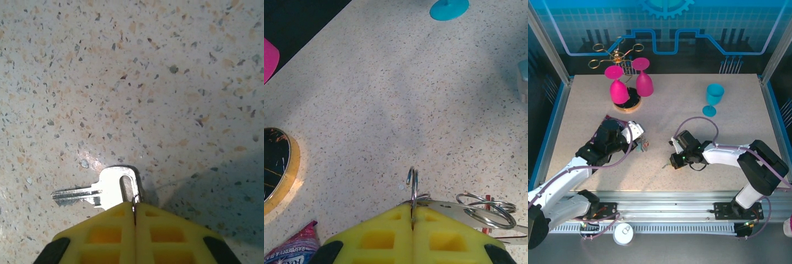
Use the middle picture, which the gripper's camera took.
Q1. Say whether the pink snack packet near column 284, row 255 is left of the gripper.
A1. yep

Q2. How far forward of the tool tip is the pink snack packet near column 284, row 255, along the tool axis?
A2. about 0.095 metres

